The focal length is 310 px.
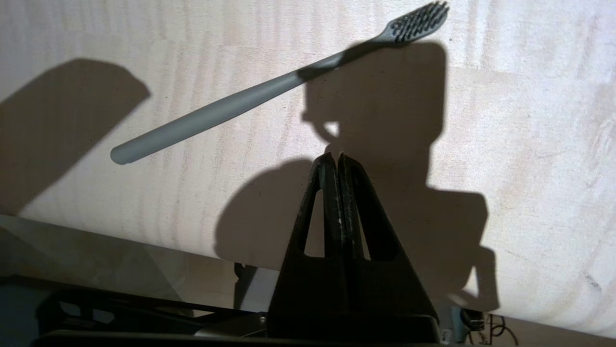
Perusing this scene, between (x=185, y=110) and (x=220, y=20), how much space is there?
4.9 centimetres

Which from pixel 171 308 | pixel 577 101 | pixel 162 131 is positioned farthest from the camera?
pixel 171 308

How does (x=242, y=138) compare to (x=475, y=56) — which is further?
(x=242, y=138)

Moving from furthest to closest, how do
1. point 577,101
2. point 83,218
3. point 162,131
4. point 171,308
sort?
point 171,308, point 83,218, point 162,131, point 577,101

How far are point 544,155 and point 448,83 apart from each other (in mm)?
54

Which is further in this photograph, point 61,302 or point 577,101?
point 61,302

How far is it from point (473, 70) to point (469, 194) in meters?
0.057

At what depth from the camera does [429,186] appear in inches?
5.92

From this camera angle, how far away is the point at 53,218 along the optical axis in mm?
197

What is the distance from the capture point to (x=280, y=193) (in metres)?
0.166

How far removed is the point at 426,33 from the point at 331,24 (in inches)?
1.66

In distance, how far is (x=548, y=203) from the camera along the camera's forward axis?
14.2cm

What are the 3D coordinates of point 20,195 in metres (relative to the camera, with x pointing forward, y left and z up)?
(0.197, 0.187, -0.014)

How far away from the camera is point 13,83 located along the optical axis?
178 millimetres

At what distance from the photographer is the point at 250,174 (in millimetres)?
166

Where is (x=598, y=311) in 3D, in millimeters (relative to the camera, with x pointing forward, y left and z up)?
(151, -141, -67)

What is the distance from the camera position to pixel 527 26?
0.127 metres

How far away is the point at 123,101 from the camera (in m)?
0.169

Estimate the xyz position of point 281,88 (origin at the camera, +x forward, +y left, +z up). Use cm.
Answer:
(15.2, 1.4, 4.2)

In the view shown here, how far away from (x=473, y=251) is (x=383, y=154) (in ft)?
0.219

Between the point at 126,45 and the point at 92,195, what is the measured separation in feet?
0.304

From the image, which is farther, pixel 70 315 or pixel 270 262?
pixel 70 315

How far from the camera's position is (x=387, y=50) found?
140 mm
